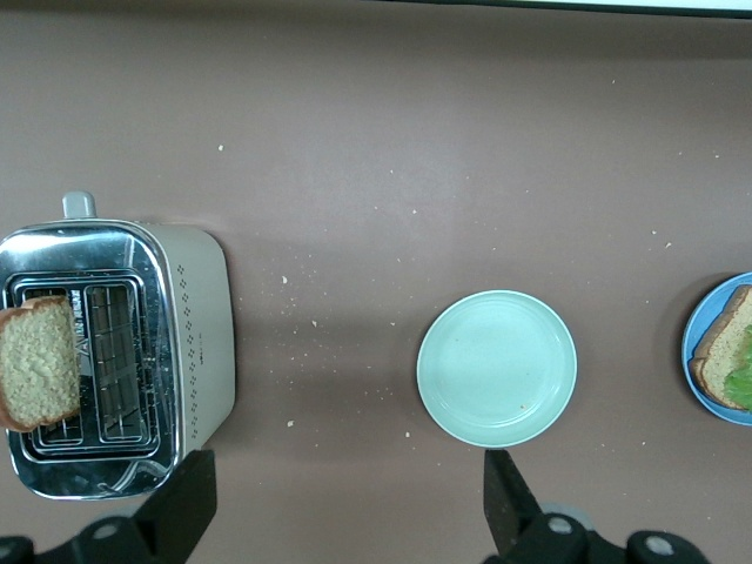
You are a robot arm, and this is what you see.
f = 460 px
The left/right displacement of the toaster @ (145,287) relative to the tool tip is 19 cm to the left.
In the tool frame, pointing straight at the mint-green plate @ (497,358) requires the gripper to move down.
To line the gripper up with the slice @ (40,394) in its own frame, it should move 27 cm to the left and 4 cm down.
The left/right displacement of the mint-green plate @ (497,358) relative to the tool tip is 16 cm to the right.
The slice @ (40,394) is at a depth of 37 cm.
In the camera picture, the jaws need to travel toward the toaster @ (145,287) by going up.
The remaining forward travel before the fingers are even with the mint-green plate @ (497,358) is 41 cm.
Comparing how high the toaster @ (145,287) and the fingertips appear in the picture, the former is higher.
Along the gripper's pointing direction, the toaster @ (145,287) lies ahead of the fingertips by 22 cm.
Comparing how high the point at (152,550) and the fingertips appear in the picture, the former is lower.
